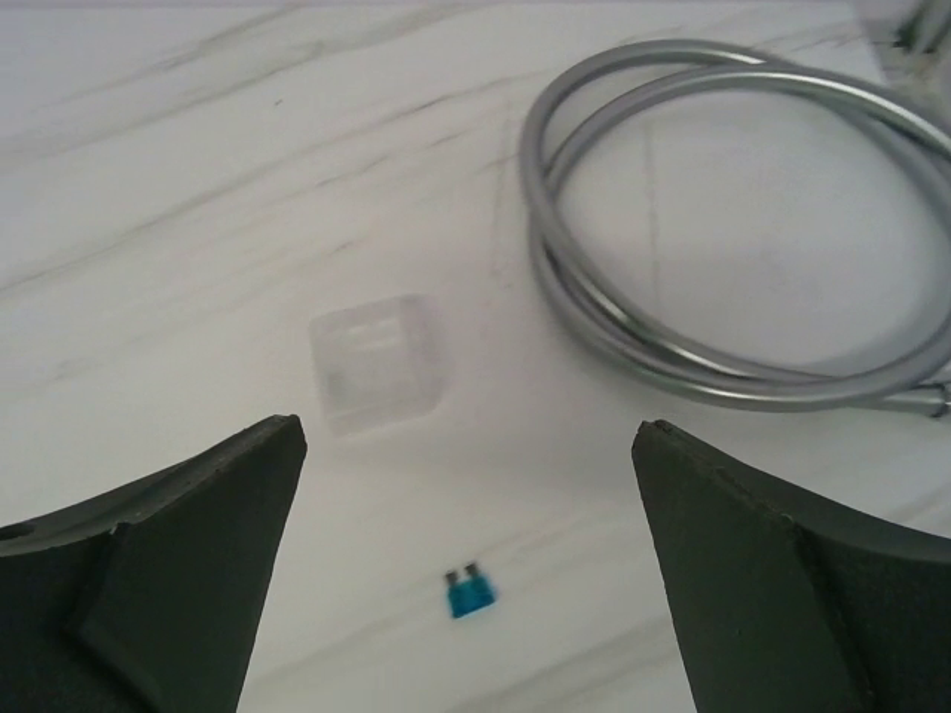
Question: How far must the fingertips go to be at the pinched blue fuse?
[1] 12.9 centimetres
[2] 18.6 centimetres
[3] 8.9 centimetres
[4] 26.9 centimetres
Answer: 1

